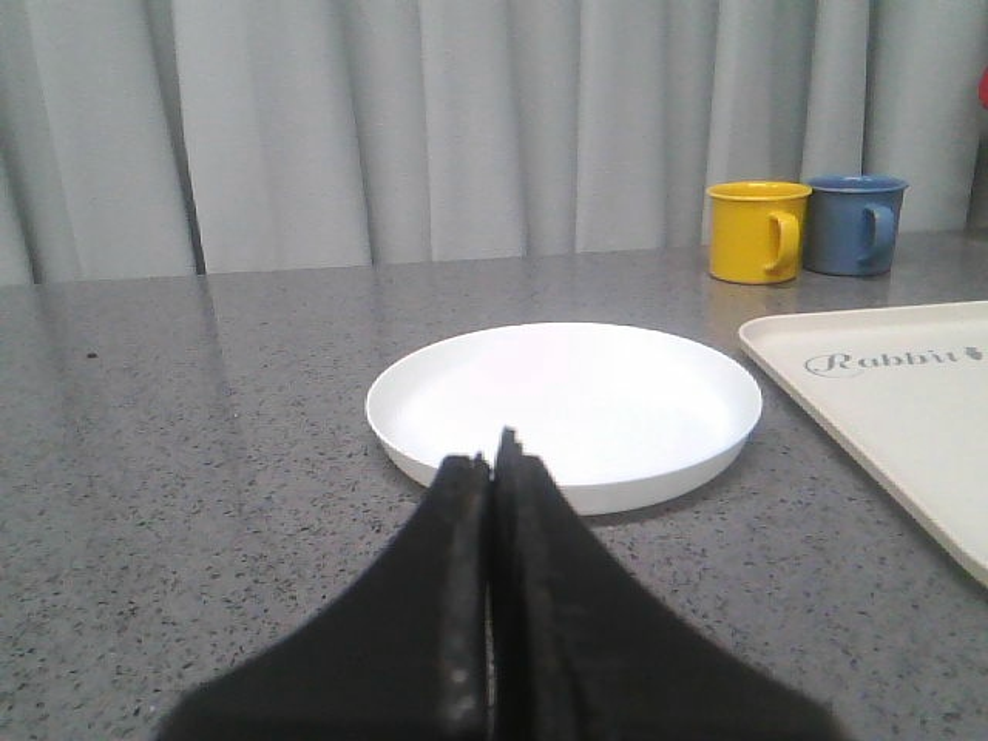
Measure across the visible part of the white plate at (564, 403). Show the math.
Actual size ≈ 17.1 cm
Opposite edges: (368, 419), (760, 419)
Apparent size = 760 − 368 = 392 px
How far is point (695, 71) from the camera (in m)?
0.68
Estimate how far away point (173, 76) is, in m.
0.65
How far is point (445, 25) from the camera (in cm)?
63.1
